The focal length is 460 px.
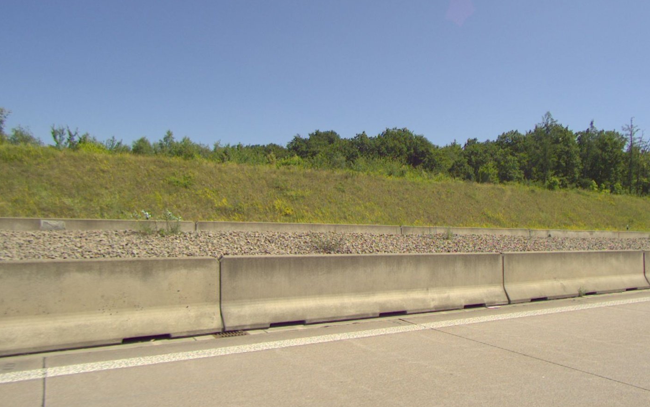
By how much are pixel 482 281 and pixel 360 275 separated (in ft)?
9.75

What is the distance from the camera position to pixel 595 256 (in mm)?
11513

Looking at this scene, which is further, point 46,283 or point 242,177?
point 242,177

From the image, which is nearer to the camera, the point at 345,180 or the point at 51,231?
the point at 51,231

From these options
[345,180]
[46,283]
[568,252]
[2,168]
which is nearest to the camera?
[46,283]

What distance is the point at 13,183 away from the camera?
27.5m

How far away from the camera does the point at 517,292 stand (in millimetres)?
9556

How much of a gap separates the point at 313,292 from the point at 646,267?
35.5ft

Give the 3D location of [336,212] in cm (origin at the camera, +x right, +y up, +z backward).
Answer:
(91, -73, -3675)

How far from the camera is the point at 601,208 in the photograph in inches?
2390

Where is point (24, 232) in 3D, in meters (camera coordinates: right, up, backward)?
(-5.22, -0.49, -7.97)

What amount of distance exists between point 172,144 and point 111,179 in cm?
4139

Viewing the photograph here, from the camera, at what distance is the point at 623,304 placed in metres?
9.03

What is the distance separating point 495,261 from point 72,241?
26.2 ft

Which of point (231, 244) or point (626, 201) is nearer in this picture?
point (231, 244)

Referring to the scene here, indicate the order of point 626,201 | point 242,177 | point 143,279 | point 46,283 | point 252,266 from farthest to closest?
point 626,201 > point 242,177 > point 252,266 > point 143,279 > point 46,283

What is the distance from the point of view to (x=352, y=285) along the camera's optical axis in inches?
301

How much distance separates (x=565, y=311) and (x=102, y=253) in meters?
7.94

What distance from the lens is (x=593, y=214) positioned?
188 feet

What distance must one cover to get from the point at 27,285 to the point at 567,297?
9.98 m

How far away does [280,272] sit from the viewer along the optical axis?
7.02m

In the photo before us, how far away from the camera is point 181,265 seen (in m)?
6.26

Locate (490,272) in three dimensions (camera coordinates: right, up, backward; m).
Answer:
(3.41, -1.37, -9.33)
